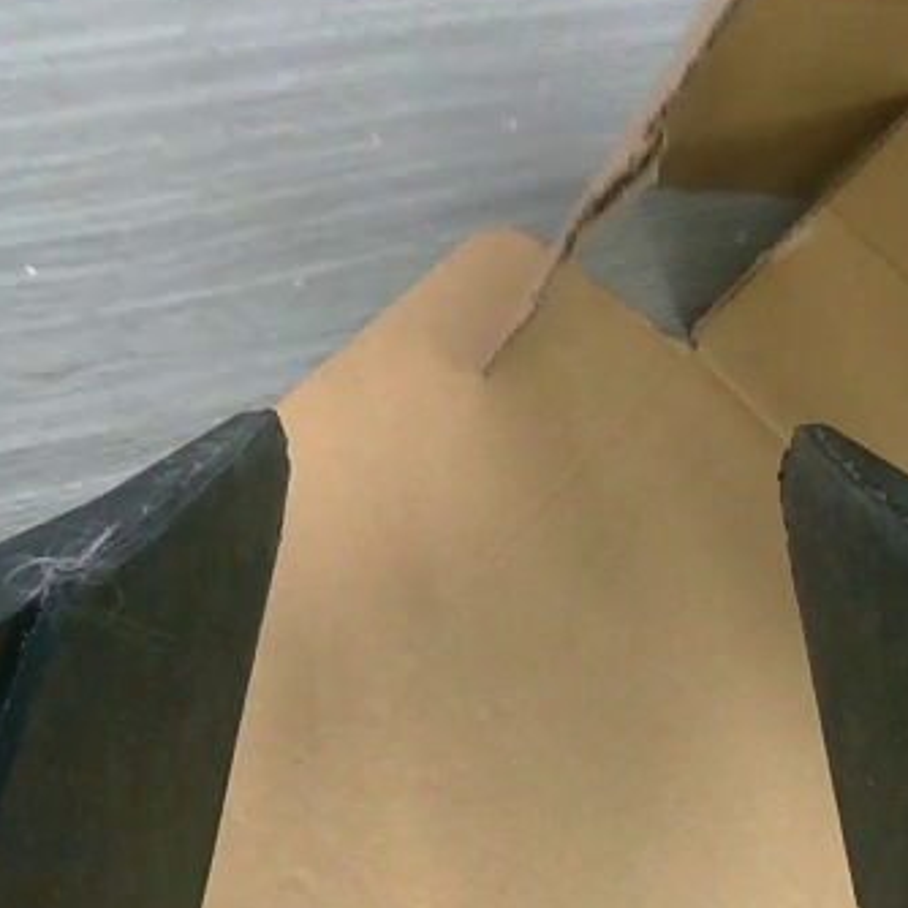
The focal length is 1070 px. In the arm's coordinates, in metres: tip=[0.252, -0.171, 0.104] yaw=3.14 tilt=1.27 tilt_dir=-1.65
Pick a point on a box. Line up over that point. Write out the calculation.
Box: pixel (487, 545)
Going straight down, the gripper lands at: (428, 541)
Offset right in the image ≈ 0.013 m
Offset up in the image ≈ 0.000 m
Image right, in the arm's axes = (cos(yaw), sin(yaw)) = (cos(3.14), sin(3.14)) = (-1.000, 0.002)
Image up, in the arm's axes = (-sin(yaw), cos(yaw)) = (-0.002, -1.000)
Move = offset right * image right + offset up * image up = 0.013 * (-1.000, 0.002) + 0.000 * (-0.002, -1.000) = (-0.013, 0.000) m
Target = tip + move = (0.252, -0.171) + (-0.013, 0.000) = (0.239, -0.171) m
Distance to move = sqrt((-0.013)^2 + 0.000^2) = 0.013 m
Lined up to begin with (within 0.02 m)? 0.013 < 0.02, so yes
